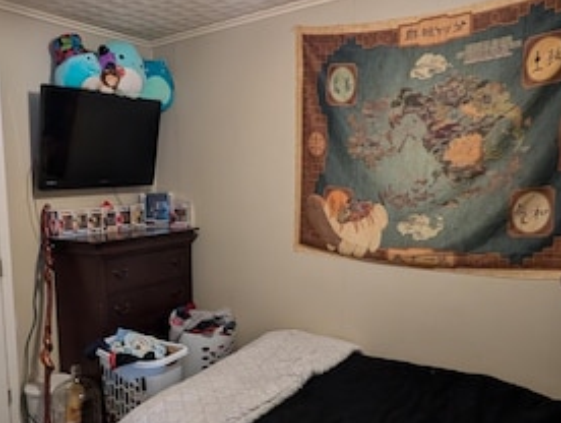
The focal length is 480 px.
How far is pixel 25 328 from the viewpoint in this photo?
8.20 ft

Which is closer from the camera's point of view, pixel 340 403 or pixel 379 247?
pixel 340 403

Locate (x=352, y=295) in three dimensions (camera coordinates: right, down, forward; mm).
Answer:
(346, 471, 2702)

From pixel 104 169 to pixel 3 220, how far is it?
25.9 inches

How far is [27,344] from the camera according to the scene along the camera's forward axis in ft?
8.24

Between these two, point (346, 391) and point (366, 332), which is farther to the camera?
point (366, 332)

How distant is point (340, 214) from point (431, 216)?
45 centimetres

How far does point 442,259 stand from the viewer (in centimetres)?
247

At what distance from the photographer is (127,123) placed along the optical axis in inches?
111

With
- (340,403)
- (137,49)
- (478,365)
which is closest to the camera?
(340,403)

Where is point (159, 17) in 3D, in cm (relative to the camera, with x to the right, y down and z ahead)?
(-74, -111, 280)

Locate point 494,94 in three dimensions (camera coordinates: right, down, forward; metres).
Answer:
(0.87, -0.48, 2.32)

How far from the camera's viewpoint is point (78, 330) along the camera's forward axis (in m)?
2.55

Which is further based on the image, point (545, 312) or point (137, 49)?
point (137, 49)

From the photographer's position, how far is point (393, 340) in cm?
262

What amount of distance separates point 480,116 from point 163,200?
73.0 inches

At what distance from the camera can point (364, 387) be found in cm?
217

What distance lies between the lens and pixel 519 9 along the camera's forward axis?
7.51ft

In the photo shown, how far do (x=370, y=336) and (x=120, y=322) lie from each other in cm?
138

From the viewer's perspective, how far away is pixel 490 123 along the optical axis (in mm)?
2343

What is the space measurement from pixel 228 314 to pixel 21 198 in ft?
4.56

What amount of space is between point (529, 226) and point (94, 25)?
2.53 metres

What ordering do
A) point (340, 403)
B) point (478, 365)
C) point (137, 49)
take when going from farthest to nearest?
point (137, 49)
point (478, 365)
point (340, 403)
